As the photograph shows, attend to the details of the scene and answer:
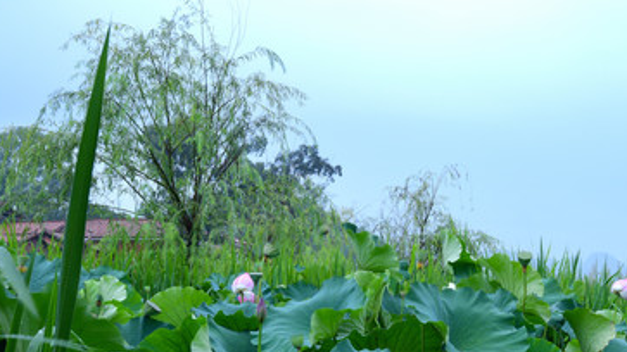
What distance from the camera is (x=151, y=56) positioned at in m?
10.4

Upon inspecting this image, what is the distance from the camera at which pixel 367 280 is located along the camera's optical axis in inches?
67.4

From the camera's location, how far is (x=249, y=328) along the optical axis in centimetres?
143

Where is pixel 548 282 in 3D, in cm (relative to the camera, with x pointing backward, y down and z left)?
(-201, 33, -73)

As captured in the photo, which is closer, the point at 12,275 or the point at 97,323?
the point at 12,275

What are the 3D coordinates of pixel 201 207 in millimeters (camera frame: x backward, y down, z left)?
(-9670, 458, 1542)

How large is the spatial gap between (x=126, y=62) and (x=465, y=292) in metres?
9.44

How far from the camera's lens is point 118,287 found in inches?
71.5

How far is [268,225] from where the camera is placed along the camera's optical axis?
9.27 meters

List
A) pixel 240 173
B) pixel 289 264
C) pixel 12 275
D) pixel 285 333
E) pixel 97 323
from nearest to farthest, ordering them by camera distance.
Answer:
1. pixel 12 275
2. pixel 97 323
3. pixel 285 333
4. pixel 289 264
5. pixel 240 173

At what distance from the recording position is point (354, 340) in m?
1.33

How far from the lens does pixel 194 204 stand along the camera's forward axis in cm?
994

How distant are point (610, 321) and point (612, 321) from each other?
0.04 feet

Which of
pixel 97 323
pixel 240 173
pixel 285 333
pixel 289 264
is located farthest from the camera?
pixel 240 173

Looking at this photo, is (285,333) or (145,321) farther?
(145,321)

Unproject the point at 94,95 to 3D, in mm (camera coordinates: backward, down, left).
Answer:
(-685, -76, 208)

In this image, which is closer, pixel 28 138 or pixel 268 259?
pixel 268 259

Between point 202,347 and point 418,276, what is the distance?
4.70ft

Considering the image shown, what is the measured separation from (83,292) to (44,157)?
904cm

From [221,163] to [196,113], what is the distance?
2.71 feet

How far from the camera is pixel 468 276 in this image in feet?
6.24

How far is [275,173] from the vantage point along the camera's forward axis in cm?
1123

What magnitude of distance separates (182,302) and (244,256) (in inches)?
82.3
